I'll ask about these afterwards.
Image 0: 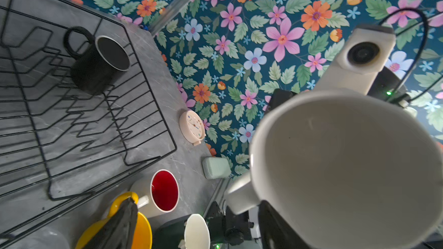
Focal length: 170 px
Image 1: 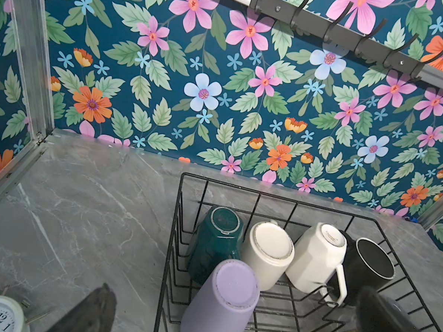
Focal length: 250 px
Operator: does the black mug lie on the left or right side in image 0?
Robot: left
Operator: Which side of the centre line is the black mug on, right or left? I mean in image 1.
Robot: right
